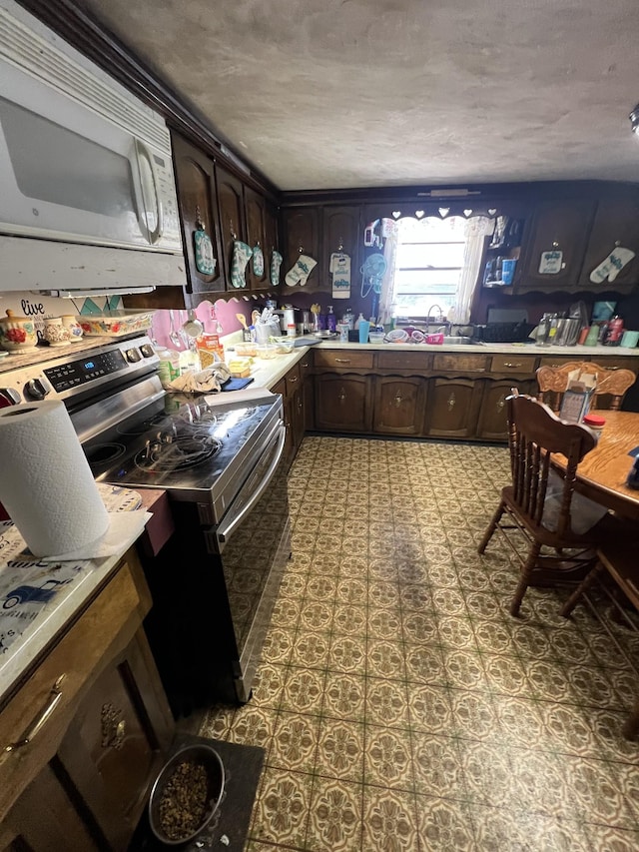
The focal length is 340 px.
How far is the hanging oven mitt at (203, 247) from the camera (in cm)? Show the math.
Opposite edges: (201, 225), (206, 276)
Actual size ≈ 23.7 cm
Size in pixels = sqrt((206 - 201)^2 + (276 - 225)^2) = 51 px
Depth = focal length * actual size / size in pixels = 340 * 23.7 / 51 = 158.0 cm
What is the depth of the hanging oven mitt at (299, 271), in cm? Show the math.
Opposite edges: (309, 256), (291, 287)
Actual size ≈ 33.5 cm
Size in pixels = sqrt((309 - 291)^2 + (287 - 256)^2) = 36 px
Depth = focal length * actual size / size in pixels = 340 * 33.5 / 36 = 316.4 cm
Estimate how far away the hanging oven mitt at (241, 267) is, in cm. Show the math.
Opposite edges: (243, 241), (238, 289)
Actual size ≈ 27.9 cm
Size in pixels = sqrt((243 - 238)^2 + (289 - 241)^2) = 48 px
Depth = focal length * actual size / size in pixels = 340 * 27.9 / 48 = 197.6 cm
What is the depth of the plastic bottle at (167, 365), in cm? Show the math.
Opposite edges: (162, 347), (166, 386)
Actual size ≈ 18.8 cm
Size in pixels = sqrt((166 - 162)^2 + (386 - 347)^2) = 39 px
Depth = focal length * actual size / size in pixels = 340 * 18.8 / 39 = 163.9 cm
